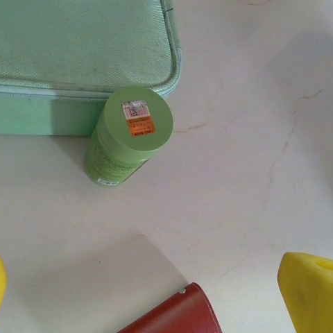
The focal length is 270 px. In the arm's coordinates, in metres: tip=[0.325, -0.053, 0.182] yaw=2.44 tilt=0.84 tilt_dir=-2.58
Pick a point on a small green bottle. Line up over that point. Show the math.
Small green bottle: at (126, 135)
Where the gripper would land: (82, 266)
Error right in the image ≈ 0.009 m
Error up in the image ≈ 0.079 m
Image right, in the arm's axes = (cos(yaw), sin(yaw)) = (cos(2.44), sin(2.44)) = (-0.764, 0.645)
Image up, in the arm's axes = (-sin(yaw), cos(yaw)) = (-0.645, -0.764)
Move = error right × image right + error up × image up = 0.009 × (-0.764, 0.645) + 0.079 × (-0.645, -0.764) = (-0.058, -0.055) m
New position = tip + move = (0.325, -0.053) + (-0.058, -0.055) = (0.267, -0.108) m
Length of the move = √((-0.058)² + (-0.055)²) = 0.080 m
Lined up already (within 0.02 m)? 0.080 ≥ 0.02, so no
